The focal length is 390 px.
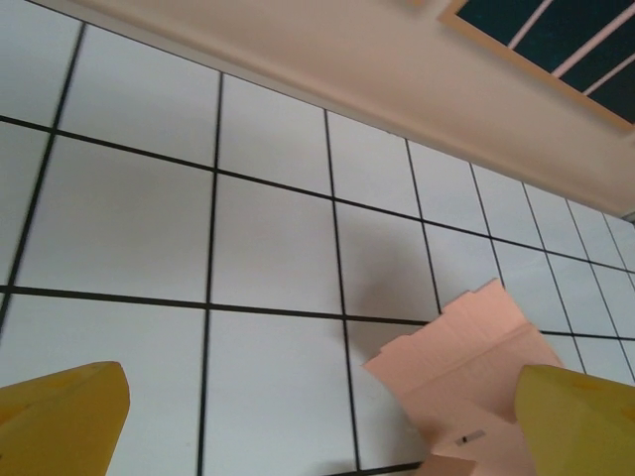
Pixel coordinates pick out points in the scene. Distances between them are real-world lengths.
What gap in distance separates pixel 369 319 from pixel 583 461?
0.23 m

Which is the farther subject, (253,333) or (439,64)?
(439,64)

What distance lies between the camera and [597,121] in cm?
46.0

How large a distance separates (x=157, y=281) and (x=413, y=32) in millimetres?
294

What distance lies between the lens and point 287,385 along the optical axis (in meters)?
0.24

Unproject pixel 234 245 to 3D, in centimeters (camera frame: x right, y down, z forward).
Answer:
(-5.5, 0.4, 26.6)

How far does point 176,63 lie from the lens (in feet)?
0.99

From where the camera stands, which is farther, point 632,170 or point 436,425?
point 632,170

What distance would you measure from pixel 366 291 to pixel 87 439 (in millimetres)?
243

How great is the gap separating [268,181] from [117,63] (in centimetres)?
13.5

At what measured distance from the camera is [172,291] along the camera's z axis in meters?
0.23

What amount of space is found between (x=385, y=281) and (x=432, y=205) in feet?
0.38

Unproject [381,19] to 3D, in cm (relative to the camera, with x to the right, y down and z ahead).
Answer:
(5.5, -18.6, 32.8)

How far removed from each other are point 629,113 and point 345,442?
48.9 cm

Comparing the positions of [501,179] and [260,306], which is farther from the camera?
[501,179]

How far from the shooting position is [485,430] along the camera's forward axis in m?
0.24

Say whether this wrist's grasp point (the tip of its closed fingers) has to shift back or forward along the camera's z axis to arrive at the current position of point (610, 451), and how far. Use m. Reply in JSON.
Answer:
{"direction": "back", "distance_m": 0.029}

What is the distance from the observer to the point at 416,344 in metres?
0.23

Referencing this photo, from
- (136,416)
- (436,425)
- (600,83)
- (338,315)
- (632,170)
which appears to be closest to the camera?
(136,416)

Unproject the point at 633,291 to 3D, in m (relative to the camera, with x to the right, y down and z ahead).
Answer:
(0.448, 0.072, 0.547)

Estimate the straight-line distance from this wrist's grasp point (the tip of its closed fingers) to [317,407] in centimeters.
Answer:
17.2

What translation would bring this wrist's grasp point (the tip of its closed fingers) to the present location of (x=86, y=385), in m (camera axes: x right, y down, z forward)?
(-0.048, -0.005, -0.014)

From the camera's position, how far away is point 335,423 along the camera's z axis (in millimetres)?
251

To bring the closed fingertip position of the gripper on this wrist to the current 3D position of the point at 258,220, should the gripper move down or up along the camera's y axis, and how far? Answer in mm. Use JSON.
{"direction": "up", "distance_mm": 48}

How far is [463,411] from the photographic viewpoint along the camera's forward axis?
23.9cm

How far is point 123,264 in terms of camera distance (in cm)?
22.6

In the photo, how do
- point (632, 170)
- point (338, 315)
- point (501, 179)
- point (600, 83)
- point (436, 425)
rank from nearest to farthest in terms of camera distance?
1. point (436, 425)
2. point (338, 315)
3. point (600, 83)
4. point (501, 179)
5. point (632, 170)
